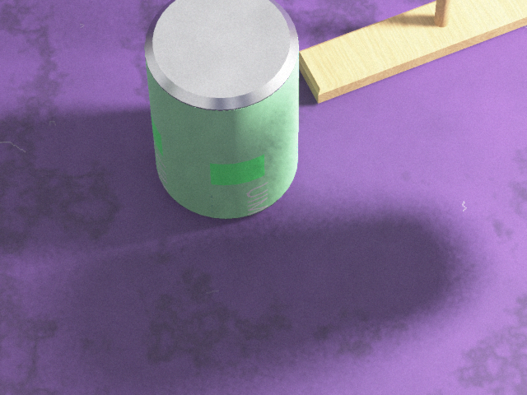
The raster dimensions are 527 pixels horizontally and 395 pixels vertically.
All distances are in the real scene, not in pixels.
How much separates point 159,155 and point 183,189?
2.1 cm

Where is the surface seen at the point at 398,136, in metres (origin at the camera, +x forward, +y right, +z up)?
(1.091, 0.071, 0.032)

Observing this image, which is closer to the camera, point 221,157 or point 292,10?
point 221,157

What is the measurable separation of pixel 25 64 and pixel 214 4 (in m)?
0.159

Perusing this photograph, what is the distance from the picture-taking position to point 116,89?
1.108 meters

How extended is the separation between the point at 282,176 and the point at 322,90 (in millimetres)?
66

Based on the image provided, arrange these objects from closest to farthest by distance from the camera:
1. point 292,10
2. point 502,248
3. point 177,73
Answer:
point 177,73, point 502,248, point 292,10

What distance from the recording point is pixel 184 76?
38.51 inches

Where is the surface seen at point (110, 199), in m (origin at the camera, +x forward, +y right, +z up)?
(1.072, -0.079, -0.001)

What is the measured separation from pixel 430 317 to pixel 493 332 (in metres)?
0.032

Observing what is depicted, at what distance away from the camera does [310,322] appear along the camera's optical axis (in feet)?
3.392

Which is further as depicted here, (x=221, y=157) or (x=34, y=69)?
(x=34, y=69)

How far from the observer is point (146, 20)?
1131 millimetres

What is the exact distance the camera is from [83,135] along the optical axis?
1093mm

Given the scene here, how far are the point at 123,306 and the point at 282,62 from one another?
15.4 cm

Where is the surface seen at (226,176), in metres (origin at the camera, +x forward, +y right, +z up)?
(1.024, -0.019, 0.010)

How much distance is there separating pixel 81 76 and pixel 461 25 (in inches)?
8.11

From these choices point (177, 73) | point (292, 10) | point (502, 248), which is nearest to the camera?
point (177, 73)

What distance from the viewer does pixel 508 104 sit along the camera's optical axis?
3.610 feet

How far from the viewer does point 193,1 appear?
3.284 ft

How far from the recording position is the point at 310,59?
110.2 centimetres

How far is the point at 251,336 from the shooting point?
1.030m
